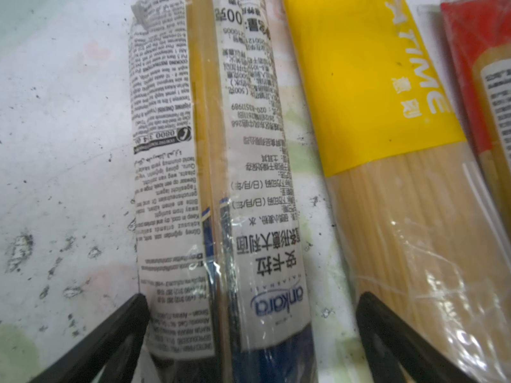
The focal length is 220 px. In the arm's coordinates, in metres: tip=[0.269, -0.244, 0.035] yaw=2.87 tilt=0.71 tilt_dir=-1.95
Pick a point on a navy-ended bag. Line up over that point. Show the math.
Navy-ended bag: at (220, 199)
Going straight down, the gripper lands at: (252, 308)
Error right in the image ≈ -0.014 m
Error up in the image ≈ 0.044 m
Image right, in the arm's axes = (cos(yaw), sin(yaw)) = (cos(2.87), sin(2.87)) = (-0.963, 0.268)
Image up, in the arm's axes = (-sin(yaw), cos(yaw)) = (-0.268, -0.963)
Move = error right × image right + error up × image up = -0.014 × (-0.963, 0.268) + 0.044 × (-0.268, -0.963) = (0.002, -0.046) m
Goal = tip + move = (0.269, -0.244) + (0.002, -0.046) = (0.271, -0.290) m
Length of the move = √(0.002² + (-0.046)²) = 0.046 m
Lined up already (within 0.02 m)? 0.046 ≥ 0.02, so no
